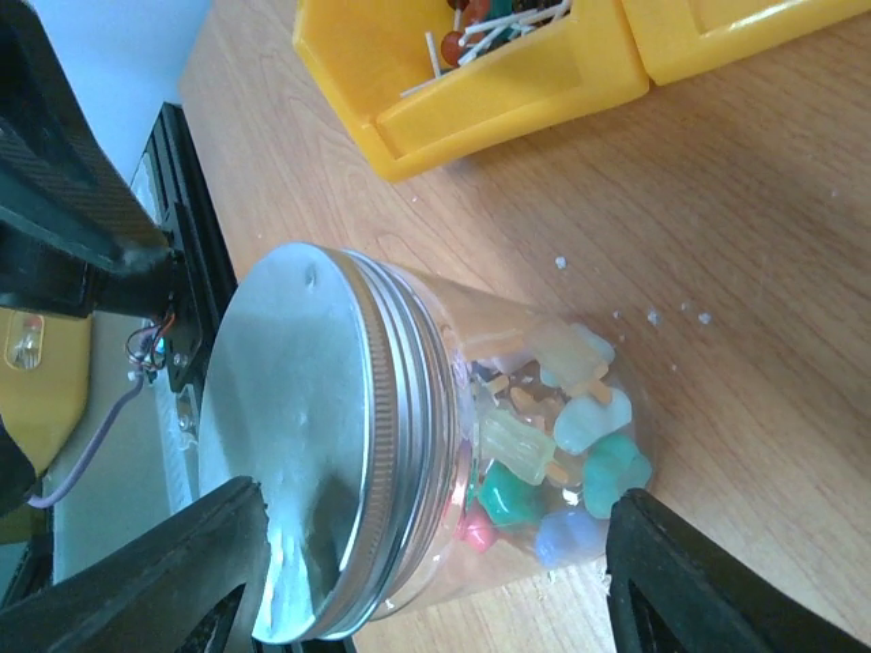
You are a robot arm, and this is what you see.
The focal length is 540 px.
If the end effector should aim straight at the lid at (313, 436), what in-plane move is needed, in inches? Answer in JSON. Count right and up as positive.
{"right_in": -0.9, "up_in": 0.4}

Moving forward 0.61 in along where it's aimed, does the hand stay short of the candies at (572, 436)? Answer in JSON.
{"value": true}

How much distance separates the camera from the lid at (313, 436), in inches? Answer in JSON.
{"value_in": 3.9}

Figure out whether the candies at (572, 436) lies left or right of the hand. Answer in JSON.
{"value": "right"}

